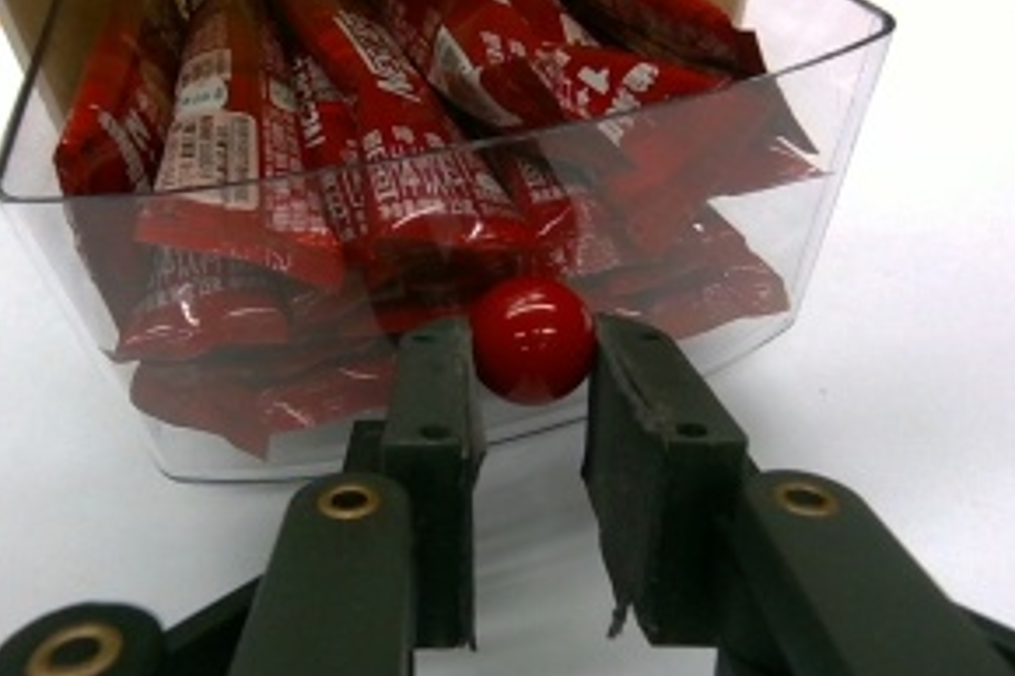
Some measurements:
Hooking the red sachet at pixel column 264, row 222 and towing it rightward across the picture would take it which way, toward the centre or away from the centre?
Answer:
toward the centre
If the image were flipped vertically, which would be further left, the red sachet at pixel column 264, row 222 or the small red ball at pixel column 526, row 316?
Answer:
the red sachet
